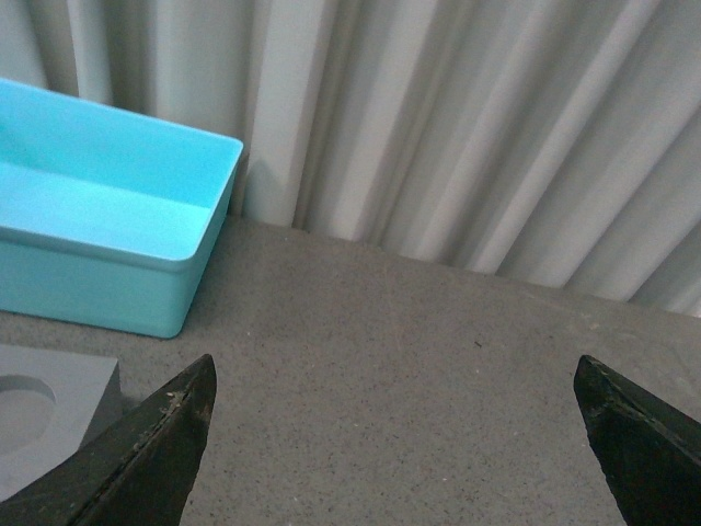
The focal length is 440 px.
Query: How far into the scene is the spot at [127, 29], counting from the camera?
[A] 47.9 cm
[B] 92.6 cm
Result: [A] 47.9 cm
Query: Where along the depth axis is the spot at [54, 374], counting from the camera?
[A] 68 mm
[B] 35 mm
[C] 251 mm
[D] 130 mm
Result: [C] 251 mm
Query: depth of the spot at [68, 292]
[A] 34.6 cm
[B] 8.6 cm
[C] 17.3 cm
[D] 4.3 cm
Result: [A] 34.6 cm
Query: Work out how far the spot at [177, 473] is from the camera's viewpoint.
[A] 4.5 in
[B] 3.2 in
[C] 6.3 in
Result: [B] 3.2 in
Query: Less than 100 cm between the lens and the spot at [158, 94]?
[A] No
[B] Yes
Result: [B] Yes
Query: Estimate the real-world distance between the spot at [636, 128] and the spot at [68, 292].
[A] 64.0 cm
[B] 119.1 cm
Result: [A] 64.0 cm
